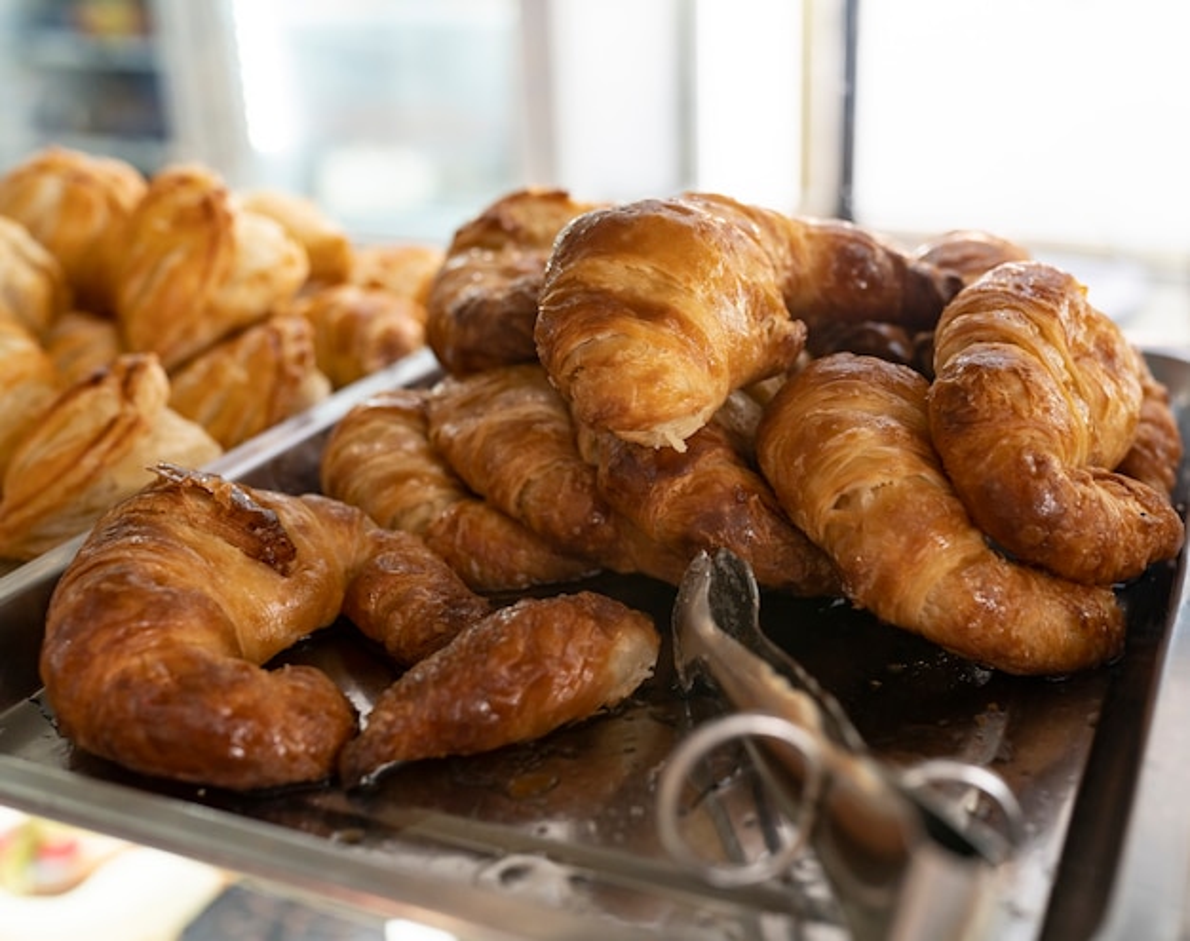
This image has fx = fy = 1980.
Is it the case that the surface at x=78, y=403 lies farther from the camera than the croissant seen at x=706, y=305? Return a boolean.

true

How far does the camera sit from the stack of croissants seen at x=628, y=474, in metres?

about 0.652 metres

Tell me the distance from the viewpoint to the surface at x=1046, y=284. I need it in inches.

about 26.2 inches

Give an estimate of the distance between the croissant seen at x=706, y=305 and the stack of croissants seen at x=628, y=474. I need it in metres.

about 0.063 metres

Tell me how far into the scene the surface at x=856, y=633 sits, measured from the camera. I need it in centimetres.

about 65.0 centimetres

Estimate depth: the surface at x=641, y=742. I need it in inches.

about 23.5 inches

